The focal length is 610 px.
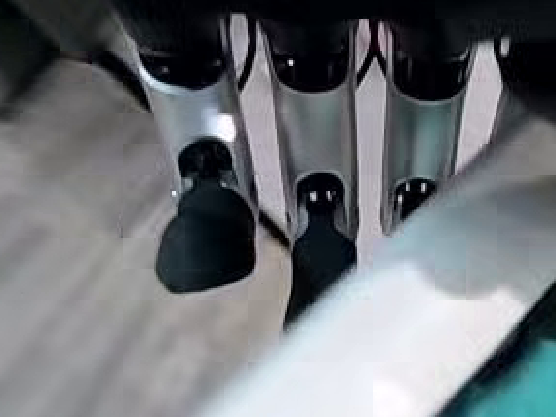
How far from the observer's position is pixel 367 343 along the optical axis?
90 millimetres

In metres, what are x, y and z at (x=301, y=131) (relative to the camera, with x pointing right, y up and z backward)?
(0.006, 0.018, -0.150)

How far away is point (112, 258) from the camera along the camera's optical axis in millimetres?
1200

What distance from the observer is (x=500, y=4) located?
6.4 cm

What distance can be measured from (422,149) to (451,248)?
2.14 inches

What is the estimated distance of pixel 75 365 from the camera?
1.021 m

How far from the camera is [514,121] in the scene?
0.094m

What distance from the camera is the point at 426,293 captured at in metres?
0.089

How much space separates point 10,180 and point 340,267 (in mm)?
1095

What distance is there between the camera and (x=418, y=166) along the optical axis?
14.1 cm

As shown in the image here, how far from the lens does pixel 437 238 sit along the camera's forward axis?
0.090m

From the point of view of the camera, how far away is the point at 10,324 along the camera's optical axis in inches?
38.98

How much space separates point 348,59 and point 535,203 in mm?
64

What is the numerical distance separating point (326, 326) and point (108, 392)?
1.020 meters

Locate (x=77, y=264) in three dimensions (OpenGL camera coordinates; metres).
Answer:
(-0.342, -0.103, -1.140)

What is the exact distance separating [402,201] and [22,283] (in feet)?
3.269

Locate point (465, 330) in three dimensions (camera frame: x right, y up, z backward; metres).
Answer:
(0.028, -0.018, -0.088)
